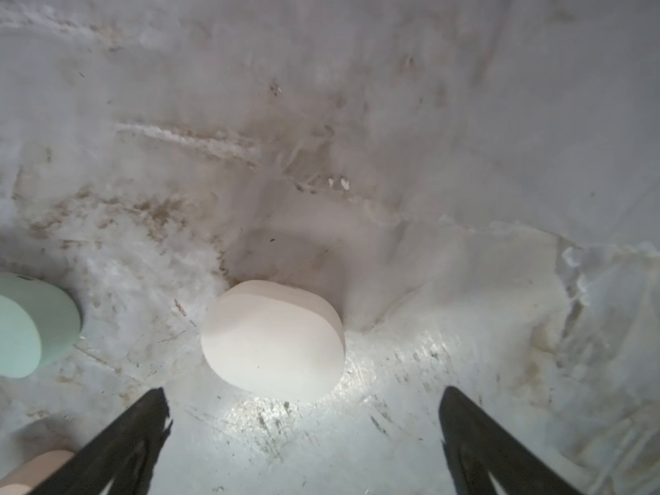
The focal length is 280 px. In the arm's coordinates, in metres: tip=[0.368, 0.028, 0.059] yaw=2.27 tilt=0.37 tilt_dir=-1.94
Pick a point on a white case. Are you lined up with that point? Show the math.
White case: pixel (273, 339)
Spot straight below the gripper: (307, 377)
Error right in the picture: about -0.013 m
Error up in the picture: about 0.015 m
Picture right, in the arm's axes = (cos(yaw), sin(yaw)) = (cos(2.27), sin(2.27)) = (-0.644, 0.765)
Picture up, in the arm's axes = (-sin(yaw), cos(yaw)) = (-0.765, -0.644)
Move = error right * picture right + error up * picture up = -0.013 * (-0.644, 0.765) + 0.015 * (-0.765, -0.644) = (-0.003, -0.020) m
New position = tip + move = (0.368, 0.028) + (-0.003, -0.020) = (0.365, 0.008) m
Length of the move = sqrt((-0.003)^2 + (-0.020)^2) = 0.02022 m
Lined up (within 0.02 m)? 0.02022 >= 0.02, so no
